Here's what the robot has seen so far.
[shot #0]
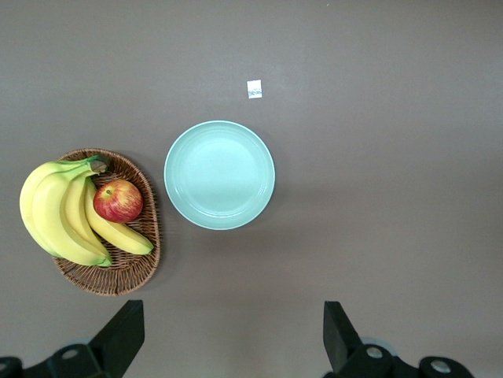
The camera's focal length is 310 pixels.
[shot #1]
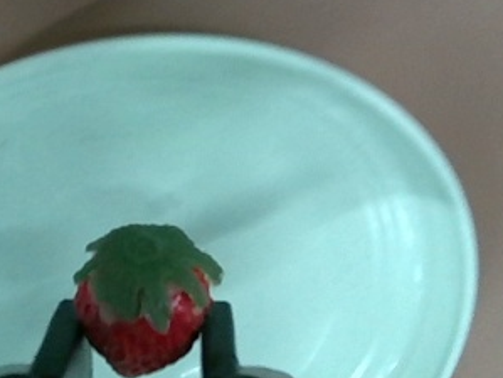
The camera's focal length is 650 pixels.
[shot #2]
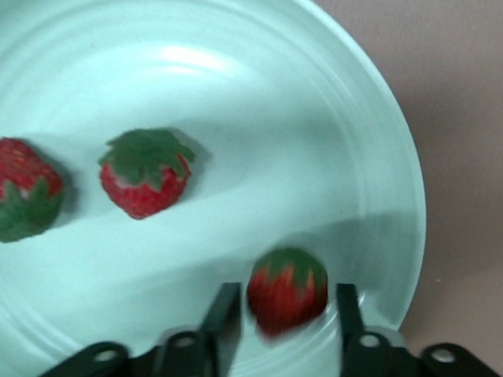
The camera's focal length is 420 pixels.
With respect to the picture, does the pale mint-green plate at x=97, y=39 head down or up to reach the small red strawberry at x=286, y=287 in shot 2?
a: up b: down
b

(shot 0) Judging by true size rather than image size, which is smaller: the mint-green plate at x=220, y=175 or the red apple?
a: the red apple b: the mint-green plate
a

